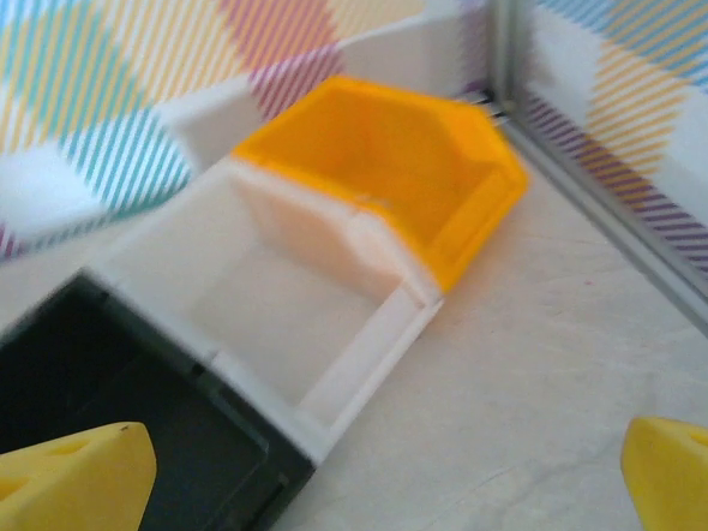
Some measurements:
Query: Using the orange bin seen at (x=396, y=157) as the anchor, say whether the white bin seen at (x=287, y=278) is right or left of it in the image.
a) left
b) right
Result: a)
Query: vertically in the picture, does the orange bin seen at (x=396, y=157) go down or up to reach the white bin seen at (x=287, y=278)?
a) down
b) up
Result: a)
